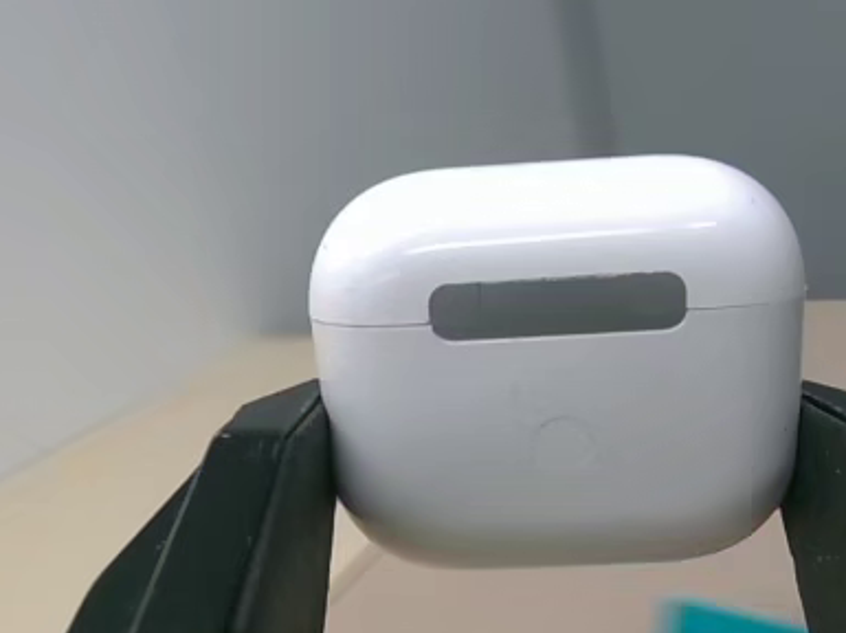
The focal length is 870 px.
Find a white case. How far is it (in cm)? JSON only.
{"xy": [590, 405], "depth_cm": 8.5}
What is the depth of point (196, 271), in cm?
84.2
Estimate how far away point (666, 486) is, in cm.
8.7
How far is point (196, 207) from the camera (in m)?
0.84
